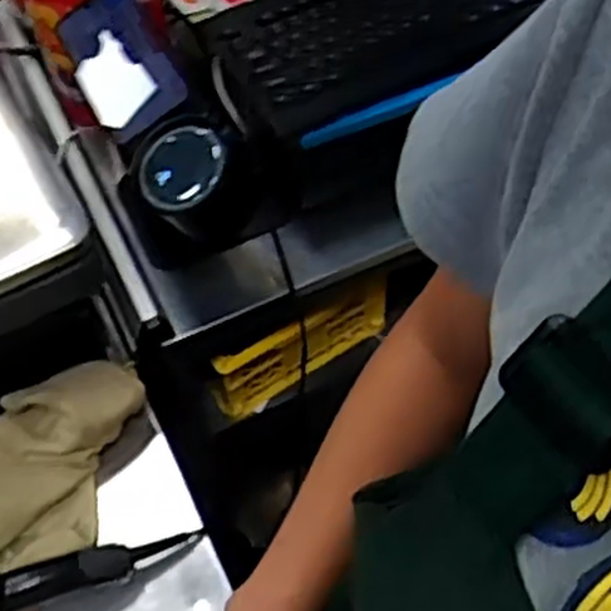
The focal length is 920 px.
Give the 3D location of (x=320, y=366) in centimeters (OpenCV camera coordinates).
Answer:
(1.6, 6.8, 101.9)

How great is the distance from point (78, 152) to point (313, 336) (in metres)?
0.313

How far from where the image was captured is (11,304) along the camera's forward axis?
2.282ft

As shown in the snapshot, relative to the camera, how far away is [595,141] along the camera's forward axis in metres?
0.278

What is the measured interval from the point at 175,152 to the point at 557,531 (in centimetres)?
53.7

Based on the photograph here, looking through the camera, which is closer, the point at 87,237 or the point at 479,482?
the point at 479,482

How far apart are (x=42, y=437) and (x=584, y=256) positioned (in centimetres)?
57.9

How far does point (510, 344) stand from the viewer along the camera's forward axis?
1.026 feet

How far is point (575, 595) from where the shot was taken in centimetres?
27.1

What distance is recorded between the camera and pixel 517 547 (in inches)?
11.35

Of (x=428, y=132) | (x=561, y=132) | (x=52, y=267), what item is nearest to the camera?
(x=561, y=132)

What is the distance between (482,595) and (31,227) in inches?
21.03

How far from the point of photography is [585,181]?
0.921ft

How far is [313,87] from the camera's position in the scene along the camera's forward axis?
0.798m

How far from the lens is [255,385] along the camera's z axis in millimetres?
987

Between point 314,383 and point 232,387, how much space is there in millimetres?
100

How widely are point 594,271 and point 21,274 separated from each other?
0.494m

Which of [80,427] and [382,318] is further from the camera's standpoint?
[382,318]

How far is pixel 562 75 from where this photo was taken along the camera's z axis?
287 millimetres

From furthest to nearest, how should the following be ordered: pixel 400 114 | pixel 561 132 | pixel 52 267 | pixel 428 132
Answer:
pixel 400 114 → pixel 52 267 → pixel 428 132 → pixel 561 132

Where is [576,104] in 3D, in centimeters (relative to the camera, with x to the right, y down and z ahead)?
(8.3, -6.2, 28.4)

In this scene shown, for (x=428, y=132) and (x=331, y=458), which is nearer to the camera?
(x=428, y=132)

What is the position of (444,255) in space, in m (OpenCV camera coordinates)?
(0.061, -0.022, 0.405)
